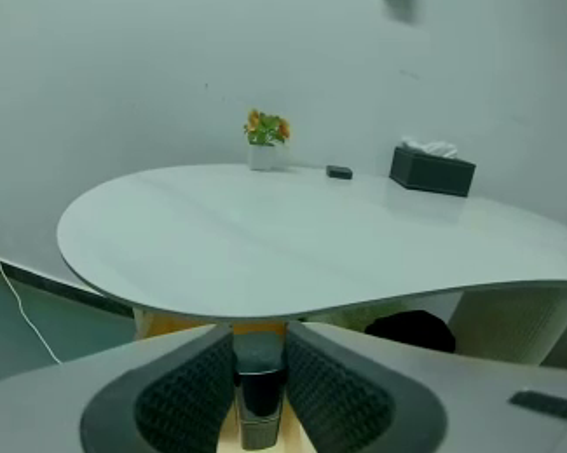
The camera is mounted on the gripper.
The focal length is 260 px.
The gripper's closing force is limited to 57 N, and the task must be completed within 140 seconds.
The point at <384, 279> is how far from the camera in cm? 27.8
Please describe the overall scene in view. A white table with a curved edge stands against a pale wall. A small potted plant, a small dark object and a dark tissue box rest towards its far side. The dark jaws of a gripper appear in the foreground, and a white cable lies at the left.
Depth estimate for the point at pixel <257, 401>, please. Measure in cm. 10.7
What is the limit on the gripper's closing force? The closing force is limited to 57 N.
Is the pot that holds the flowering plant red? No, the pot is white.
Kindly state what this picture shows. The picture shows a gripper in front of a curved white table that bears a few small items near a plain wall.
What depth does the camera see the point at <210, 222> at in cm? 35.7
